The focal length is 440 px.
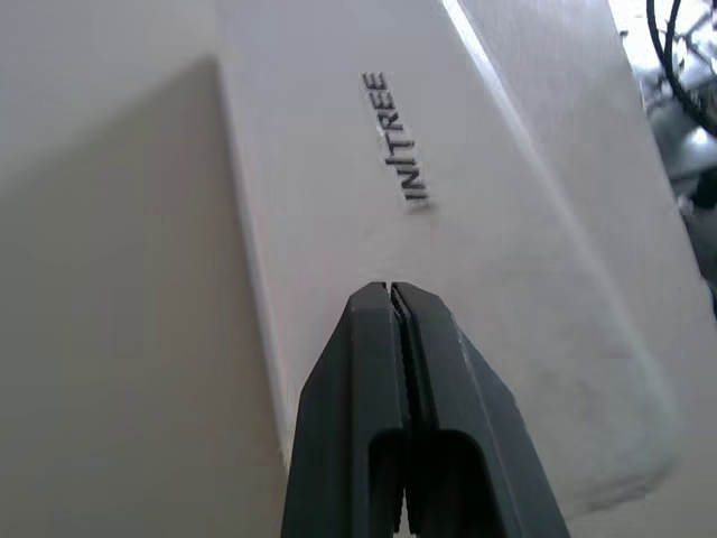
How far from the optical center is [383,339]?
7.1 centimetres

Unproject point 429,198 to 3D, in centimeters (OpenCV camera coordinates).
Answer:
(1.9, -1.9, 11.8)

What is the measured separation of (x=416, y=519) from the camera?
0.066 metres

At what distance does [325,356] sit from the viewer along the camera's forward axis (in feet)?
0.231

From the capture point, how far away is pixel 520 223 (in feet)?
0.389

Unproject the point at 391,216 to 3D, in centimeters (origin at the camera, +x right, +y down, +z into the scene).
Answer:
(0.8, -1.4, 11.6)

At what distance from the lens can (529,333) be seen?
10.3cm

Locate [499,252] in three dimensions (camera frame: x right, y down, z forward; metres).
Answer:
(0.036, -0.004, 0.113)

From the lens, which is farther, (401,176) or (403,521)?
(401,176)

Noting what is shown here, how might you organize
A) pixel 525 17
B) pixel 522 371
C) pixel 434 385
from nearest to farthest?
1. pixel 434 385
2. pixel 522 371
3. pixel 525 17

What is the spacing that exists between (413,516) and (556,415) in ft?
0.149

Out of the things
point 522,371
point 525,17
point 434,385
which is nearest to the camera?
point 434,385

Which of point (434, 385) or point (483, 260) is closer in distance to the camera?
point (434, 385)

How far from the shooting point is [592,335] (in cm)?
10.3

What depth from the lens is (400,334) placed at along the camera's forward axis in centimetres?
7.6

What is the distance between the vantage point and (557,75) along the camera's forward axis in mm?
189

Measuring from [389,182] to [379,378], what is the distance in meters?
0.068

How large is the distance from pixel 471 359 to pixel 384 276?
0.139ft

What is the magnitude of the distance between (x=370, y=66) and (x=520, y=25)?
0.349 ft

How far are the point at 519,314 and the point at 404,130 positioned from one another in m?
0.061

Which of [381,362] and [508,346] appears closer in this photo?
[381,362]

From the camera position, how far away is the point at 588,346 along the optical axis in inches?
3.99

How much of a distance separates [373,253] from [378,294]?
2.5 centimetres
